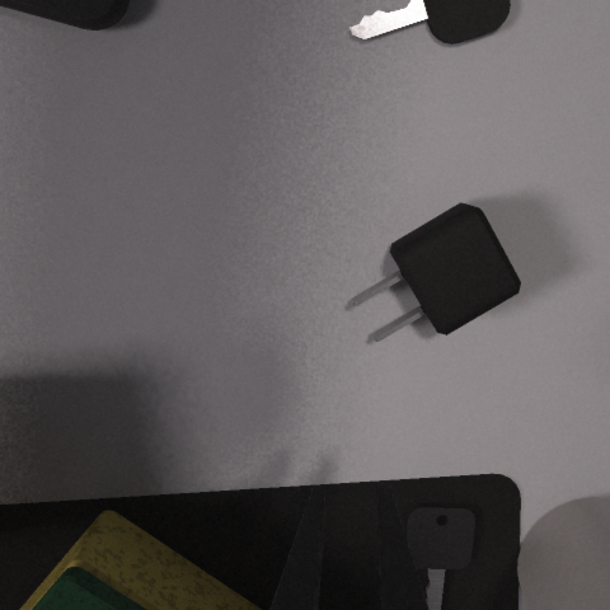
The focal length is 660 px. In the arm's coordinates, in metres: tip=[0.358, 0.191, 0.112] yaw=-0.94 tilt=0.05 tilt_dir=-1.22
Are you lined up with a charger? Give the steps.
Charger: pixel (449, 271)
Going straight down, the gripper lands at: (342, 378)
Offset right in the picture ≈ 0.028 m
Offset up in the picture ≈ 0.039 m
Picture right, in the arm's axes = (cos(yaw), sin(yaw)) = (cos(-0.94), sin(-0.94)) = (0.590, -0.808)
Picture up, in the arm's axes = (-sin(yaw), cos(yaw)) = (0.808, 0.590)
Move = offset right · picture right + offset up · picture up = 0.028 · (0.590, -0.808) + 0.039 · (0.808, 0.590) = (0.048, 0.000) m
Target = tip + move = (0.358, 0.191) + (0.048, 0.000) = (0.406, 0.191) m
Length of the move = √(0.048² + 0.000²) = 0.048 m
Lined up (within 0.02 m)? 0.048 ≥ 0.02, so no
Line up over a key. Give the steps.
Key: pixel (440, 19)
Going straight down, the gripper lands at: (342, 378)
Offset right in the picture ≈ 0.027 m
Offset up in the picture ≈ 0.108 m
Picture right, in the arm's axes = (cos(yaw), sin(yaw)) = (cos(-0.94), sin(-0.94)) = (0.590, -0.808)
Picture up, in the arm's axes = (-sin(yaw), cos(yaw)) = (0.808, 0.590)
Move = offset right · picture right + offset up · picture up = 0.027 · (0.590, -0.808) + 0.108 · (0.808, 0.590) = (0.103, 0.042) m
Target = tip + move = (0.358, 0.191) + (0.103, 0.042) = (0.461, 0.233) m
Length of the move = √(0.103² + 0.042²) = 0.111 m
Lined up already (within 0.02 m)? 0.111 ≥ 0.02, so no
